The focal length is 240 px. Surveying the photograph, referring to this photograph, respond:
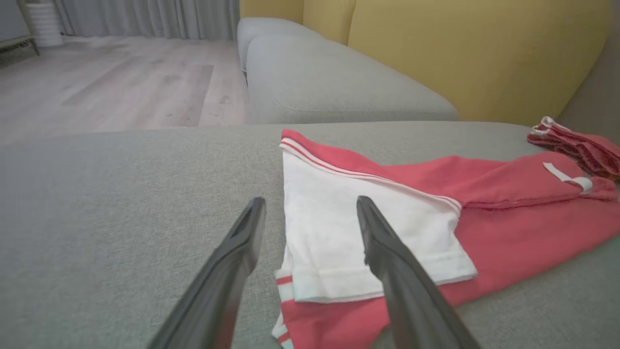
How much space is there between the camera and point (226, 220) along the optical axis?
19.4 cm

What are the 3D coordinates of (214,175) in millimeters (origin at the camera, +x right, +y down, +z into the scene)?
(-97, -9, 239)

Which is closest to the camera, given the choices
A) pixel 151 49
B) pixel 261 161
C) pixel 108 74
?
pixel 261 161

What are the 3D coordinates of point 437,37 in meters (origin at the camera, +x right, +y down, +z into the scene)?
(0.431, -0.498, 0.781)

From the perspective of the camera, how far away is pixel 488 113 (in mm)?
652

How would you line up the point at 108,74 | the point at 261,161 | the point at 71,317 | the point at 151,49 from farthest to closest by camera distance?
the point at 151,49 > the point at 108,74 > the point at 261,161 > the point at 71,317

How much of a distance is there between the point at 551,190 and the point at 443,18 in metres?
0.767

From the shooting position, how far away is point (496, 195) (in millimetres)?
234

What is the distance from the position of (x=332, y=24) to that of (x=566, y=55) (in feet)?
4.478

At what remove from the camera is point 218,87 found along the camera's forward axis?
155.5 centimetres

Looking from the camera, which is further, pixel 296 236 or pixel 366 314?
pixel 296 236

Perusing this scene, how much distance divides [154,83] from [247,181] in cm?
171.8

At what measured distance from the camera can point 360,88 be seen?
0.622 metres

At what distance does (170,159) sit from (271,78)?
0.514 meters

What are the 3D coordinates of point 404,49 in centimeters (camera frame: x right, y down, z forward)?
(38.1, -55.0, 94.4)

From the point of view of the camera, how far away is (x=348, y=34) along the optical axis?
1428mm

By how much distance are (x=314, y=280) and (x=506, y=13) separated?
32.41 inches

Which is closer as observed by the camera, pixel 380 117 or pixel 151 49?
pixel 380 117

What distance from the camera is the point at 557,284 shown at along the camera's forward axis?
7.07 inches

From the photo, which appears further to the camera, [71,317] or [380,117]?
[380,117]

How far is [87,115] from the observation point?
43.03 inches

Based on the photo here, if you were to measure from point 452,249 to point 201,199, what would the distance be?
0.208 m

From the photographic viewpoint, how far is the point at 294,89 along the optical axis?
0.588 meters
